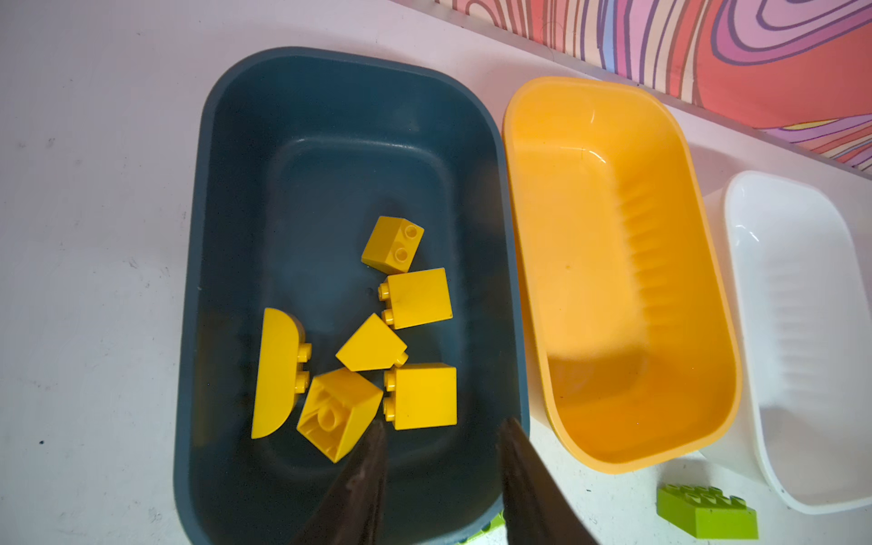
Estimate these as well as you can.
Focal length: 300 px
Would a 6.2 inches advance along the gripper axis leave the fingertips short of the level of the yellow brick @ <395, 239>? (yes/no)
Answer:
no
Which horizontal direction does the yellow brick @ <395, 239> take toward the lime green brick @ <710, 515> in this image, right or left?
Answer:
right
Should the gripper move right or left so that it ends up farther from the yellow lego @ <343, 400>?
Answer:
right
